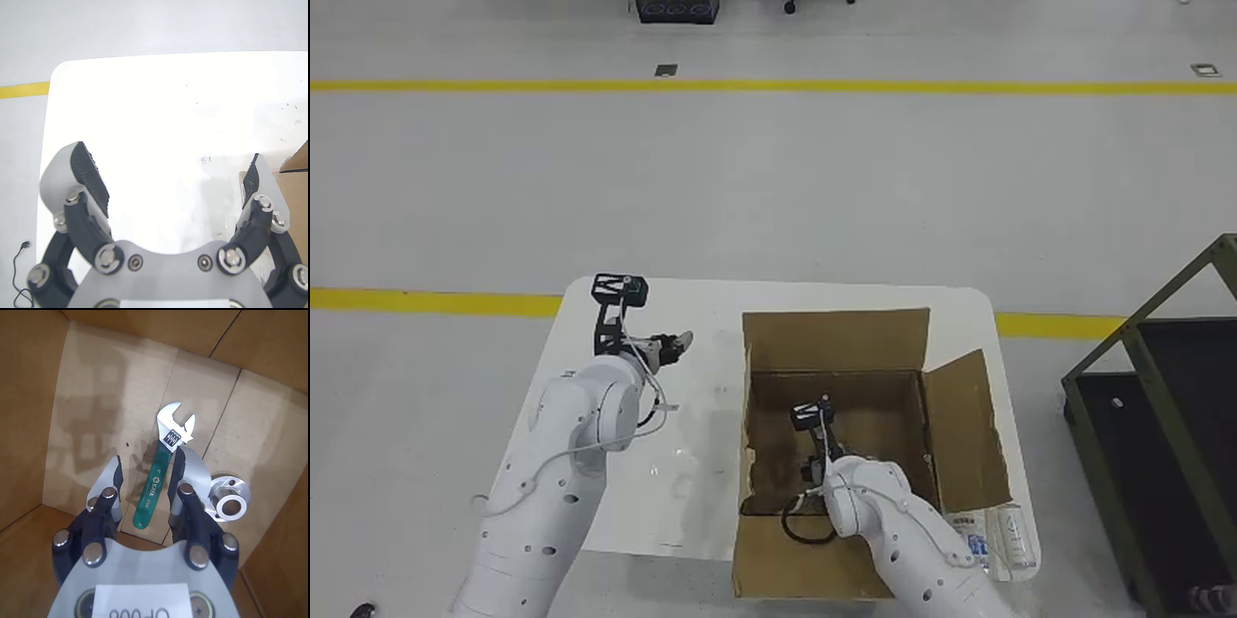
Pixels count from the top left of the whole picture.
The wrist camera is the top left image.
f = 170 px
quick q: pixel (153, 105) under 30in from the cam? Yes.
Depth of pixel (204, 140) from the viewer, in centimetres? Somewhere near 37.8cm.
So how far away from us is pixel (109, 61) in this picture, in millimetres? I'd say 448mm.
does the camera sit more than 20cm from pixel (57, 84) Yes.
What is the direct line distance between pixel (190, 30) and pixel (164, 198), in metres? Estimated: 1.271m.
